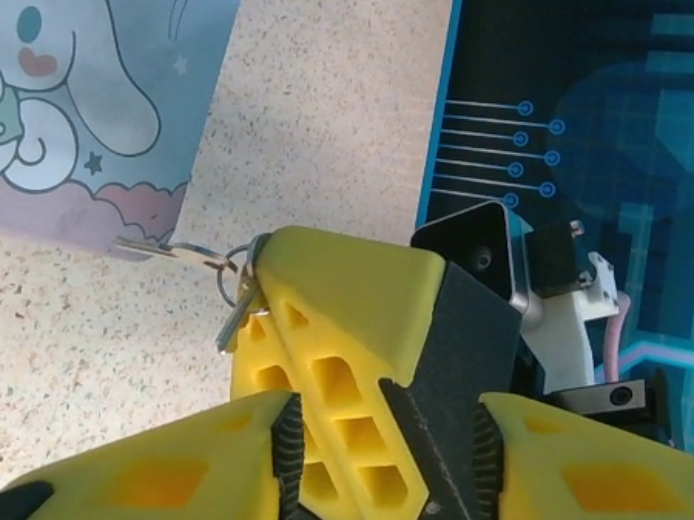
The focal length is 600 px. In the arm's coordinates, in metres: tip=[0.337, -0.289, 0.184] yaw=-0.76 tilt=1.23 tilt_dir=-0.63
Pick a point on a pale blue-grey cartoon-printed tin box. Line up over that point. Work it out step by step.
Pale blue-grey cartoon-printed tin box: at (39, 17)
Where the gripper would land: left of the image
Error right in the image ≈ 0.033 m
Error up in the image ≈ 0.057 m
Image right, in the arm's axes = (cos(yaw), sin(yaw)) = (cos(-0.76), sin(-0.76)) = (0.725, -0.689)
Image up, in the arm's axes = (-sin(yaw), cos(yaw)) = (0.689, 0.725)
Move = error right × image right + error up × image up = 0.033 × (0.725, -0.689) + 0.057 × (0.689, 0.725) = (0.063, 0.019) m
Goal = tip + move = (0.337, -0.289) + (0.063, 0.019) = (0.400, -0.270) m
Distance to move = √(0.063² + 0.019²) = 0.066 m
Lined up before the move (within 0.02 m)? 0.066 ≥ 0.02, so no
